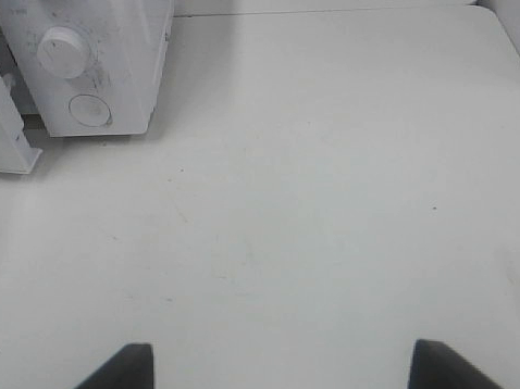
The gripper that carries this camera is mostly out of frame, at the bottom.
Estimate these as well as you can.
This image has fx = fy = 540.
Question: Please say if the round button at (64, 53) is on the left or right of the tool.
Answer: Left, judging by the image.

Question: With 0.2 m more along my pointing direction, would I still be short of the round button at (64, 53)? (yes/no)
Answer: yes

